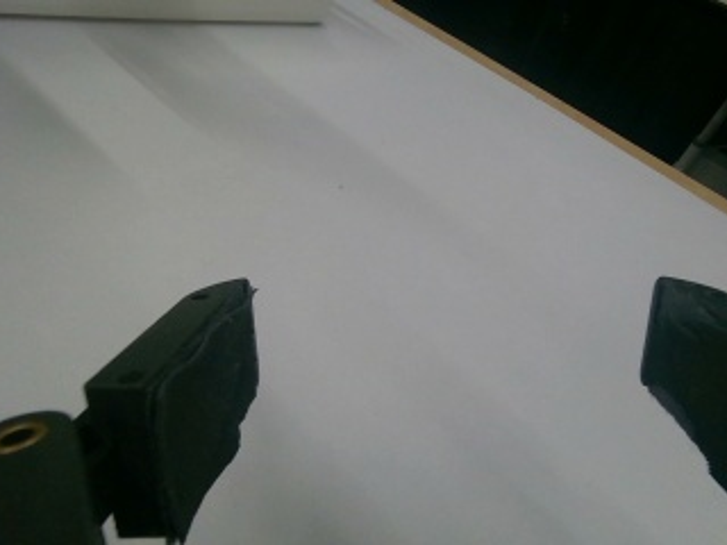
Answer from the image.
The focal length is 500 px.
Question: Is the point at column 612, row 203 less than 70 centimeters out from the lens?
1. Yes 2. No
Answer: 1

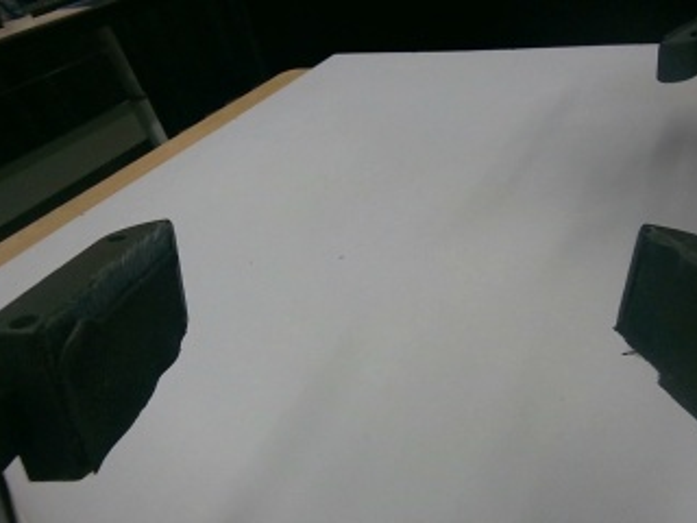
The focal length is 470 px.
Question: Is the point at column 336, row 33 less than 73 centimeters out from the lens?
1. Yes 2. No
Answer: 2

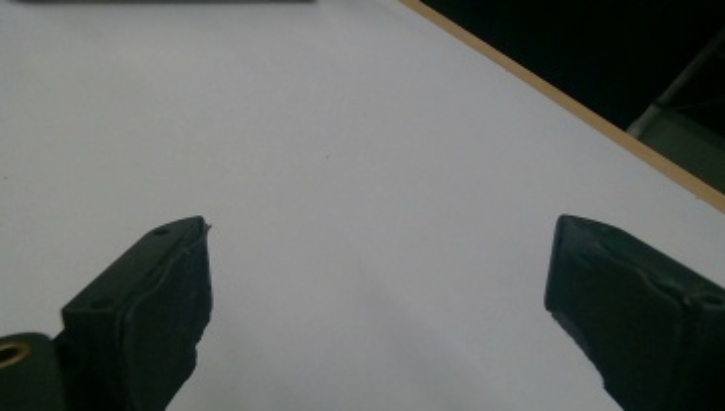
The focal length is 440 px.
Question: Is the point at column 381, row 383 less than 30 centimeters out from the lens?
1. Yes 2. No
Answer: 1

